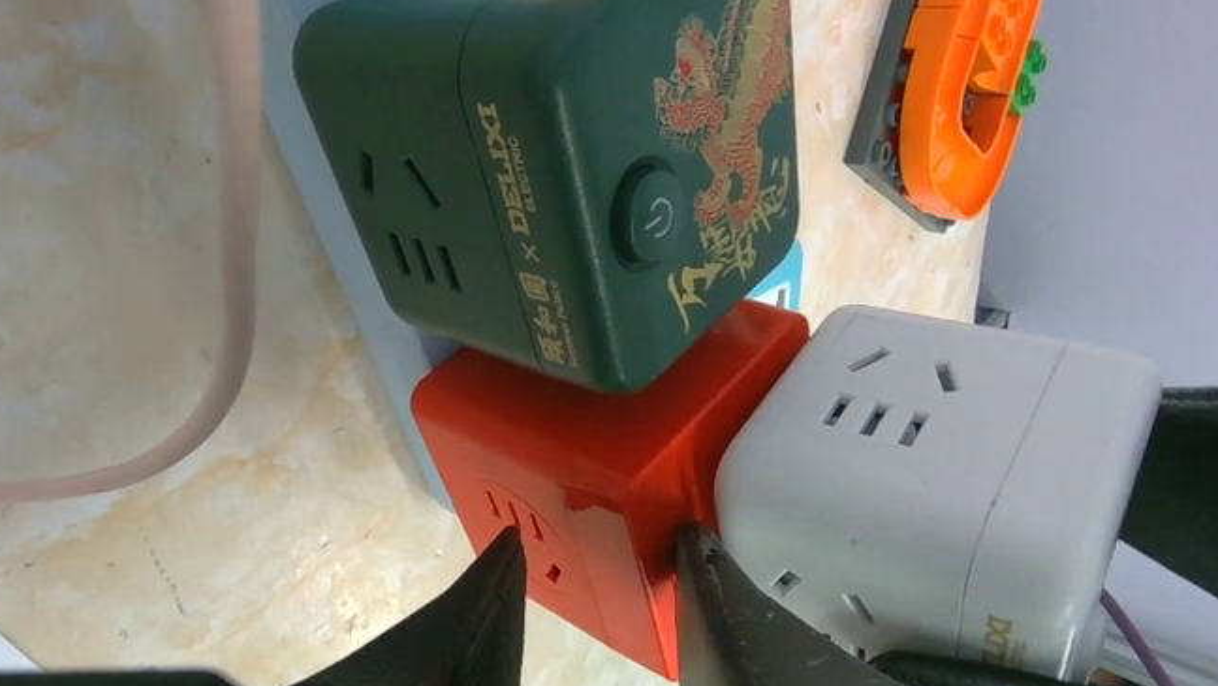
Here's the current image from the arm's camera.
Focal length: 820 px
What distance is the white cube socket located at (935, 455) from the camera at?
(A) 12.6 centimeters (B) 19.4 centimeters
(A) 12.6 centimeters

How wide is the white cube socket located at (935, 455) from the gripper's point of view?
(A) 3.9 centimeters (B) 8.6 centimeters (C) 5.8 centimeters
(C) 5.8 centimeters

